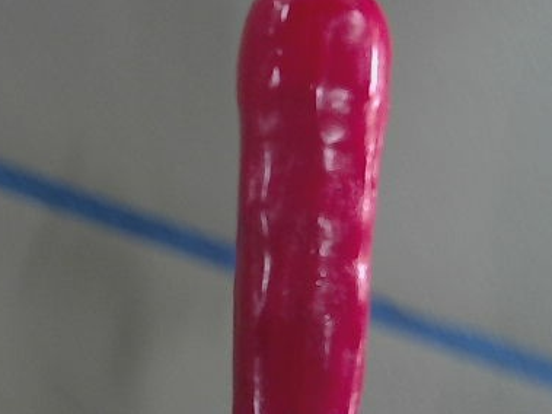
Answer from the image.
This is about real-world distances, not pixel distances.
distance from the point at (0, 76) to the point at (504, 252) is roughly 204 mm
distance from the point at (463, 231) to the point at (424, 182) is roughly 24 mm
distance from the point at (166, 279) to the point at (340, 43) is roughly 138 mm
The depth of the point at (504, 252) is 269 mm.
